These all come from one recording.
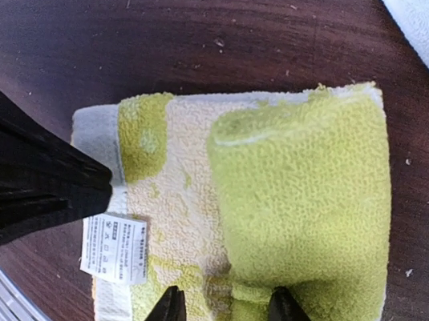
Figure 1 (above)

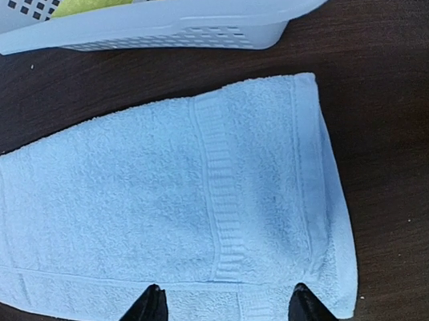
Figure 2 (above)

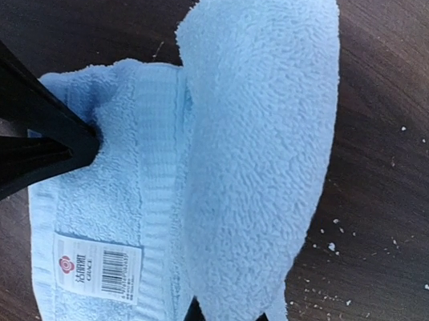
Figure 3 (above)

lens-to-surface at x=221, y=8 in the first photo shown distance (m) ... 0.109
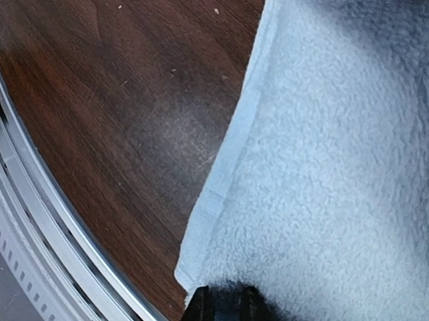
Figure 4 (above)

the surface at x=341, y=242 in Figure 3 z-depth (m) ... 0.145
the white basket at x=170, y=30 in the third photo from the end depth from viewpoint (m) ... 0.097
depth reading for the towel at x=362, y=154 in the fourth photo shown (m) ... 0.078
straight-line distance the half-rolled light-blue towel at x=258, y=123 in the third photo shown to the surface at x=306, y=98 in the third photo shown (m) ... 0.013
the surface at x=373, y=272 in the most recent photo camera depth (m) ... 0.074
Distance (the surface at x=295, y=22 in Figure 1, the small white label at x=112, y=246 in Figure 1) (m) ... 0.125
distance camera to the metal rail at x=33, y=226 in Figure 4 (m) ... 0.166
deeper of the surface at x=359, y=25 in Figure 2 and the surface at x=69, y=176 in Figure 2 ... surface at x=69, y=176 in Figure 2
